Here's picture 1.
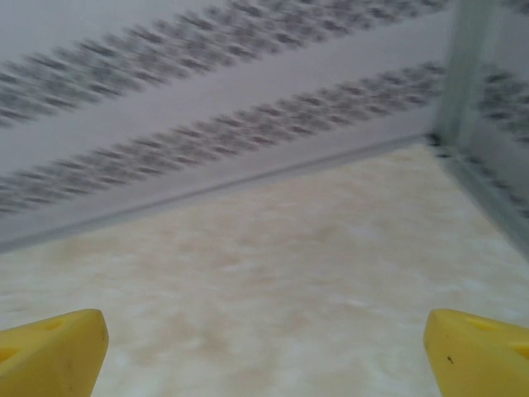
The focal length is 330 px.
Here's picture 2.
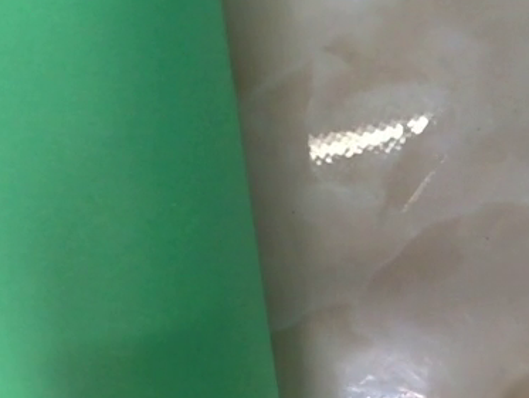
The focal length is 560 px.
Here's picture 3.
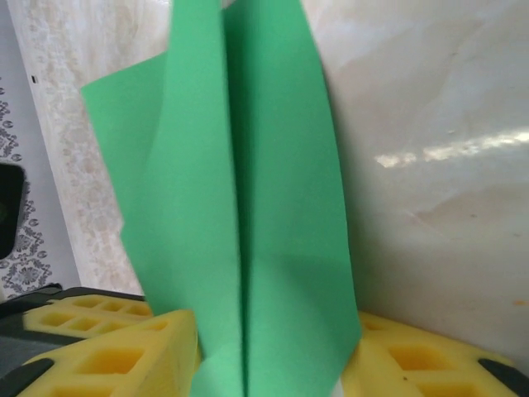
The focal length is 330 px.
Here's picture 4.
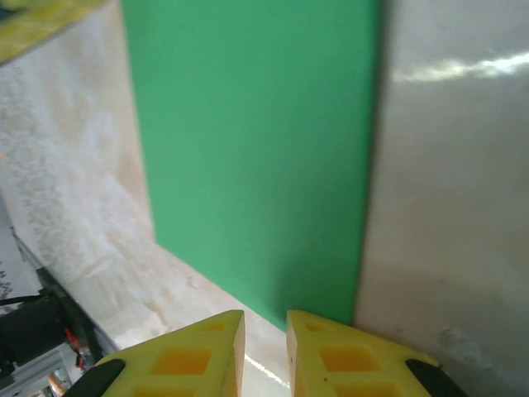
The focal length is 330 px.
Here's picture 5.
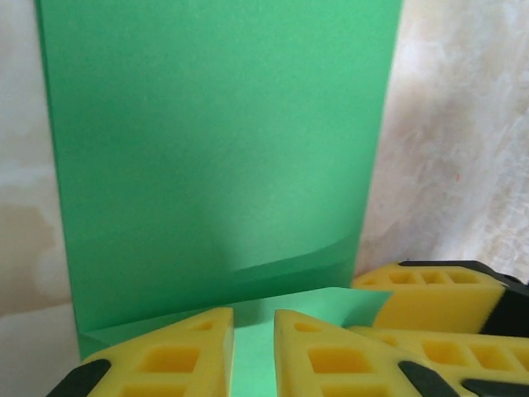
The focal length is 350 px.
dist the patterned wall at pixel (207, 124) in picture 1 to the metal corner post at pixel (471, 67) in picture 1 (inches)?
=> 13.9 inches.
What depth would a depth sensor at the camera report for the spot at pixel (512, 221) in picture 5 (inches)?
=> 11.6 inches.
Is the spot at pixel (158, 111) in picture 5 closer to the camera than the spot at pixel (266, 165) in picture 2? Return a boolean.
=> True
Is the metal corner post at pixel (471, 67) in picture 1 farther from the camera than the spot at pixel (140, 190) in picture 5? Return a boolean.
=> True
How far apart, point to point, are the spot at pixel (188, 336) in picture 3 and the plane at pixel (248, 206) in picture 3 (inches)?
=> 1.5 inches.
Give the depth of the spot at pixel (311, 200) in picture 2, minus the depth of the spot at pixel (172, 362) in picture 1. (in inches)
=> -8.9 inches.
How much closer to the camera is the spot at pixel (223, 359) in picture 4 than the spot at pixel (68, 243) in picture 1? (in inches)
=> 15.6 inches.
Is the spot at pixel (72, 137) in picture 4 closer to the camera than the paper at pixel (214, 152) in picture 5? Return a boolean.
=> False
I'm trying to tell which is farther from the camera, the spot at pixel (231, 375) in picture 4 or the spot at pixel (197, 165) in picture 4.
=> The spot at pixel (197, 165) in picture 4.
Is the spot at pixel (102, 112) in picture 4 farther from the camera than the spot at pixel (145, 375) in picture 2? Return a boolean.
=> True
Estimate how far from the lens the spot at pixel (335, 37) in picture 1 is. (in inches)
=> 15.4 inches.
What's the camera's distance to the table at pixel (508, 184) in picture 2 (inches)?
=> 3.3 inches.
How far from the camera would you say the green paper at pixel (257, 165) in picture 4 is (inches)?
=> 3.4 inches.
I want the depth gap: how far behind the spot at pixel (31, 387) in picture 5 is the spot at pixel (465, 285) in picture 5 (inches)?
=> 2.0 inches.
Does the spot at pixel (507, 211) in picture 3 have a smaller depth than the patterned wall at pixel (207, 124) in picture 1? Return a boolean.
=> True
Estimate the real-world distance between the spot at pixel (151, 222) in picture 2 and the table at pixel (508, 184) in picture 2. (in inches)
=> 2.1 inches.
